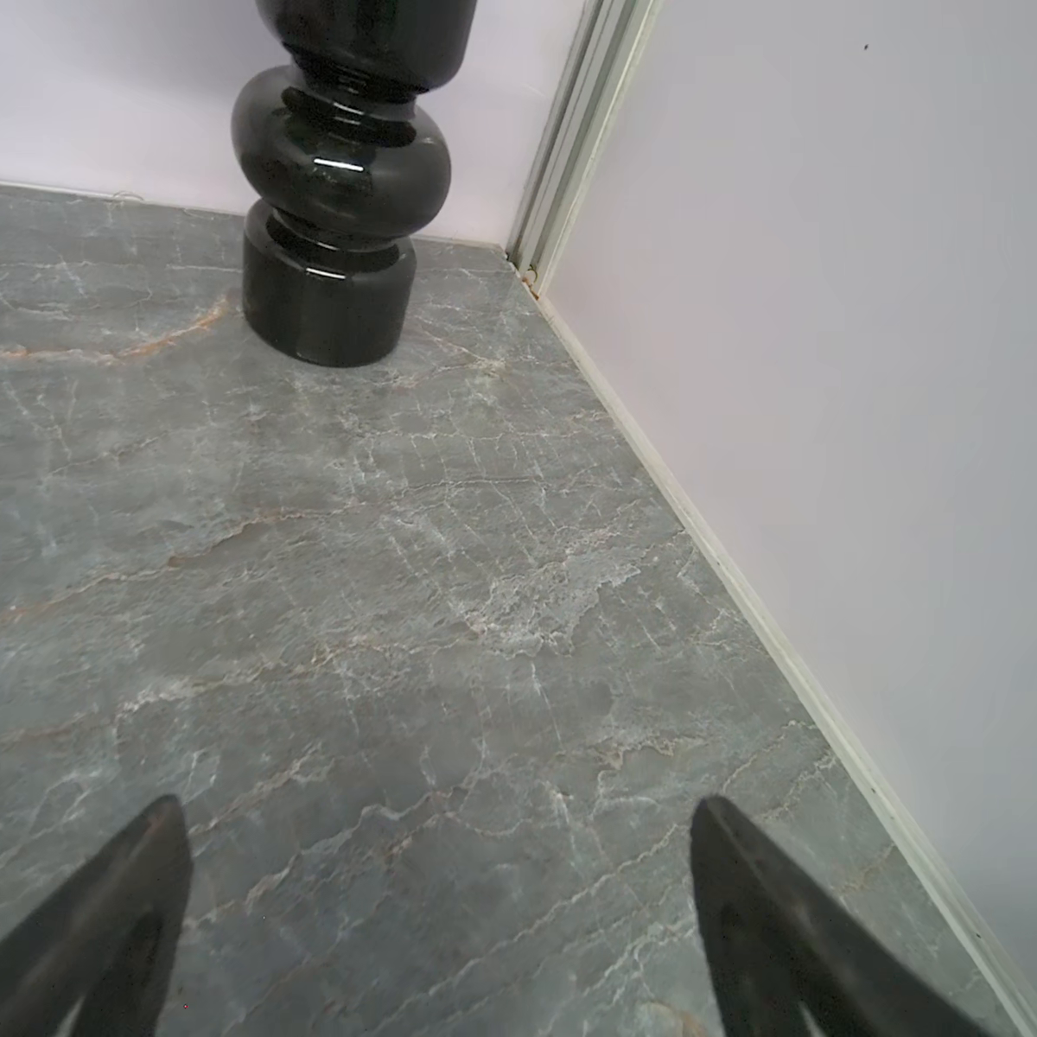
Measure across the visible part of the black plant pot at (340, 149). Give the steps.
Actual size ≈ 9.3 cm
Edge pixels: (239, 160), (447, 189)
Size in pixels = √((447 - 239)² + (189 - 160)²) = 210 px
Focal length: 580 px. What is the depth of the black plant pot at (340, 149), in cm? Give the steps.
Depth = focal length × actual size / size in pixels = 580 × 9.3 / 210 = 25.7 cm
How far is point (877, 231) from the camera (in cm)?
27.5
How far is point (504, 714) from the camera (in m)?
0.211
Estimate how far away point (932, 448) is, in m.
0.259
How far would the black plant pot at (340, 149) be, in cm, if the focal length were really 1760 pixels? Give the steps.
Depth = focal length × actual size / size in pixels = 1760 × 9.3 / 210 = 77.9 cm
